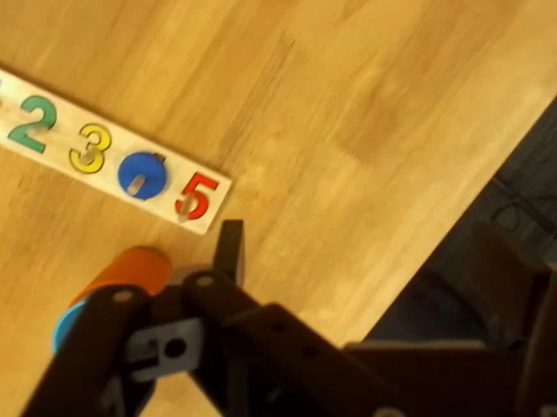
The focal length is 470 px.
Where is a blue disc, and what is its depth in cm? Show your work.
Pixel: (142, 175)
Edge pixels: (117, 176), (168, 176)
Size in the image = 168 - 117 = 51 px
Real size ≈ 3.9 cm
Depth = focal length * real size / size in the image = 470 * 3.9 / 51 = 35.9 cm
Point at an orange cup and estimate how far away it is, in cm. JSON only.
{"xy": [136, 270], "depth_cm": 35.6}
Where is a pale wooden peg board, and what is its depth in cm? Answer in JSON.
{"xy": [88, 145], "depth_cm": 36.7}
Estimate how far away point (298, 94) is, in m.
0.375
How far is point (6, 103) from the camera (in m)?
0.357
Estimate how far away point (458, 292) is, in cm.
128.1
